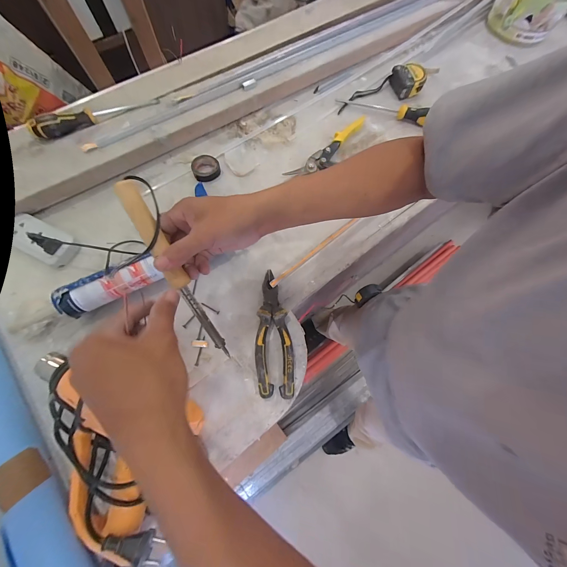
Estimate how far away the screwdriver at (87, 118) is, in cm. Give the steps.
Edges: (27, 122), (157, 104)
Physical span across the view ≈ 24.2 cm
Span in pixels = √((157 - 27)² + (122 - 104)²) = 131 px
Focal length ≈ 250 px
Distance from the camera = focal length × physical span / span in pixels = 250 × 24.2 / 131 = 46.2 cm
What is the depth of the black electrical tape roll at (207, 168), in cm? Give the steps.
Edges: (190, 168), (220, 168)
Physical span across the view ≈ 6.0 cm
Span in pixels = 220 - 190 = 30 px
Distance from the camera = focal length × physical span / span in pixels = 250 × 6.0 / 30 = 50.0 cm
